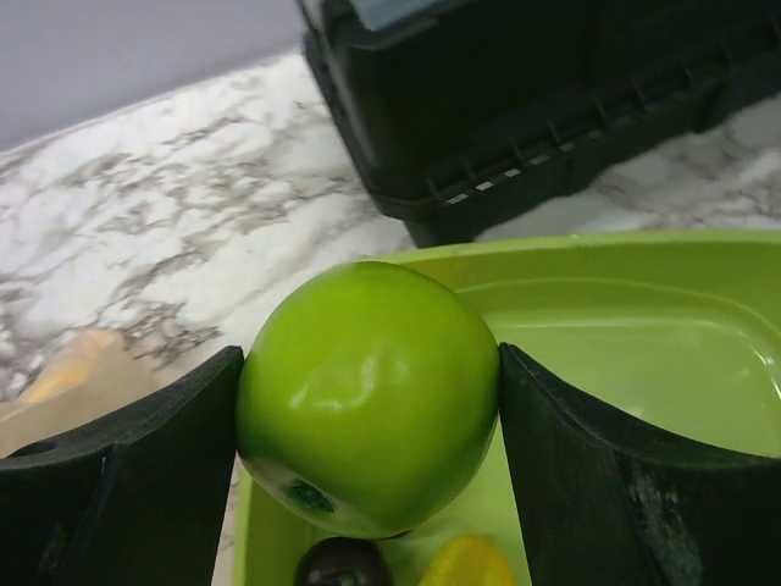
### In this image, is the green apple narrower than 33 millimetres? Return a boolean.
False

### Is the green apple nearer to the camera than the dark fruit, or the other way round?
The green apple.

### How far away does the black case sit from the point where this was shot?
Approximately 283 millimetres.

